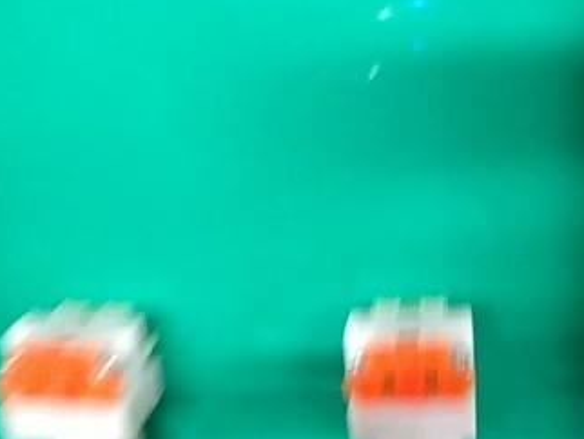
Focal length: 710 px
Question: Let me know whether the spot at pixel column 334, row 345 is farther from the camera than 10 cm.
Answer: yes

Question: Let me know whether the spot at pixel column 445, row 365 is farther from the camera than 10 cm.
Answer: yes

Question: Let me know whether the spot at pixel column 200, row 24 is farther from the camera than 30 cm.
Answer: no

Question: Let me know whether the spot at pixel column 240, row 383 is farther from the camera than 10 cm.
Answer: yes

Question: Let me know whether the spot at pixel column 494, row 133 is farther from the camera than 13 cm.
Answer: yes

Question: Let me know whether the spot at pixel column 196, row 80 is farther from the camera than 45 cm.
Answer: no

